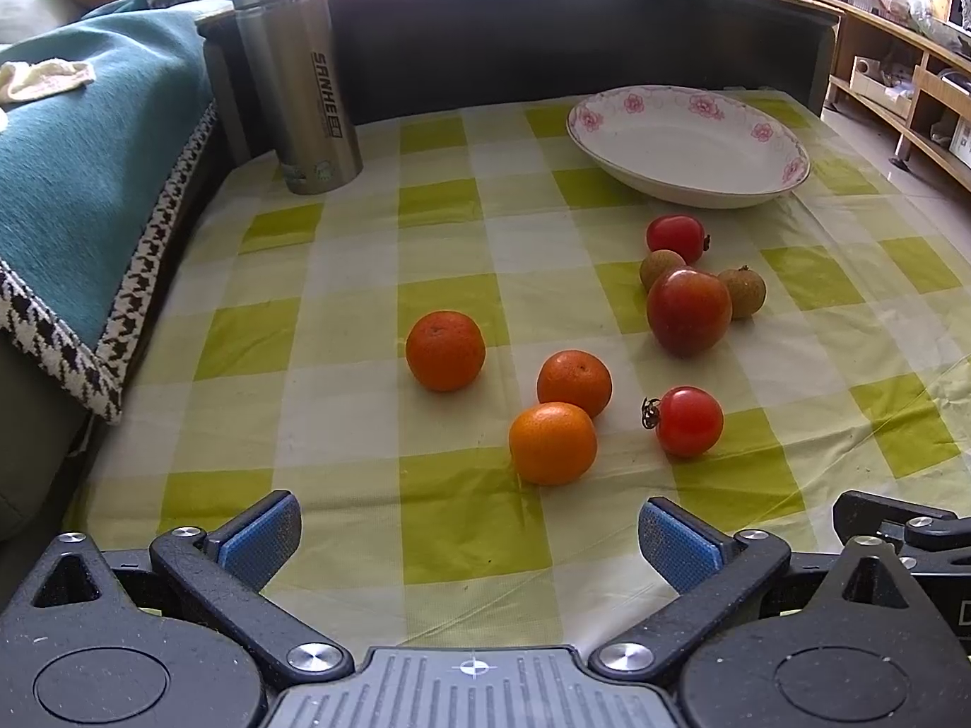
<question>The small round orange citrus fruit at x=551, y=436: which way does the pink-flowered white bowl at x=700, y=148 have to move to get there, right or left?
A. right
B. left</question>
<answer>B</answer>
<question>To reach the small brown round fruit at x=743, y=283 in this image, which way should the small round orange citrus fruit at x=551, y=436 go vertically?
A. up
B. down</question>
<answer>A</answer>
<question>What is the depth of the pink-flowered white bowl at x=700, y=148 relative to the yellow-green checked cloth at x=881, y=369, as seen from the camera: farther or closer?
A. closer
B. farther</question>
<answer>B</answer>
<question>Would a person carrying the small round orange citrus fruit at x=551, y=436 over to the small brown round fruit at x=743, y=283 have to move it toward the right or the left side of the photo?
A. left
B. right</question>
<answer>B</answer>
<question>Pretend the robot grabs the small round orange citrus fruit at x=551, y=436 and brings it to the yellow-green checked cloth at x=881, y=369. Does the gripper carry it left or right in the frame?
A. right
B. left</question>
<answer>A</answer>
